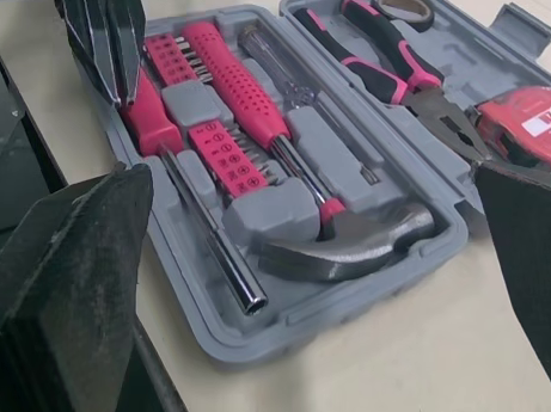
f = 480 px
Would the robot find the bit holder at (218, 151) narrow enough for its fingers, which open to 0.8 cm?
no

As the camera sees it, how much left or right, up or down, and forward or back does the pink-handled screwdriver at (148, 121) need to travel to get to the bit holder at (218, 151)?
right: 3.2 cm, down: 1.4 cm, forward: 0.0 cm

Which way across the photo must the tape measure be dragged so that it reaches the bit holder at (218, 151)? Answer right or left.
left

